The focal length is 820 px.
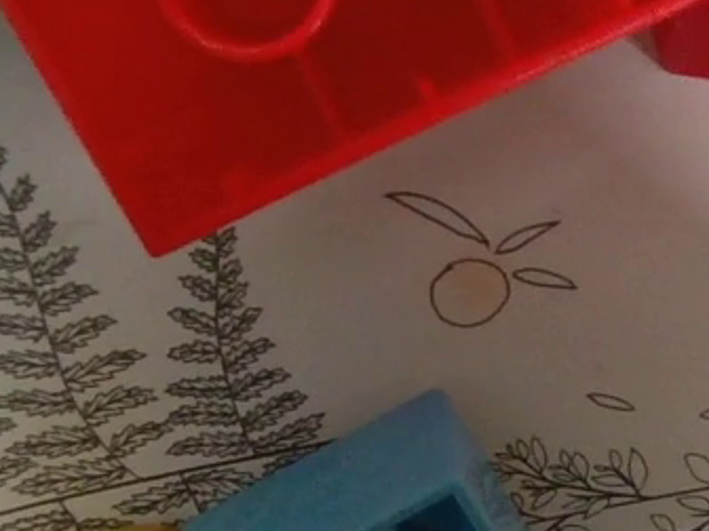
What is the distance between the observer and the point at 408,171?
3.35 inches

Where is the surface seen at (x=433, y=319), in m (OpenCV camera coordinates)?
(0.009, 0.006, 0.090)

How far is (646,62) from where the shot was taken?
0.267ft

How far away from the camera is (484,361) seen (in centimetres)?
9.1

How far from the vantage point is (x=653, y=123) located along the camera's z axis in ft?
0.273

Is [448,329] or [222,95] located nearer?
[222,95]

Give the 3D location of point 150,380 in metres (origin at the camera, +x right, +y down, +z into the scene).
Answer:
(-0.021, 0.012, 0.092)

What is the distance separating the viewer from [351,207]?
3.40 inches

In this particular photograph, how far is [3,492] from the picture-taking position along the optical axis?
0.096 metres

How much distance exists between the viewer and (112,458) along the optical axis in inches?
3.72

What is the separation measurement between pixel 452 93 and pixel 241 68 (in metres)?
0.016

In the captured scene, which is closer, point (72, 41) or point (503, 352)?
point (72, 41)

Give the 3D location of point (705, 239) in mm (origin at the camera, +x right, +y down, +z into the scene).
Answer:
(39, -3, 86)

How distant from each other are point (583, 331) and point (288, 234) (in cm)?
3.4

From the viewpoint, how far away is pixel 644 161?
84mm

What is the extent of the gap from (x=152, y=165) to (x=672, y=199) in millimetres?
54

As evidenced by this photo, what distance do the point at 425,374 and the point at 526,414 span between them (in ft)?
0.042

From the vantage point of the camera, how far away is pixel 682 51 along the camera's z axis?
7.4 cm

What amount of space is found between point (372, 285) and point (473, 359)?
0.014m

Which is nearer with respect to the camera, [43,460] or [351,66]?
[351,66]
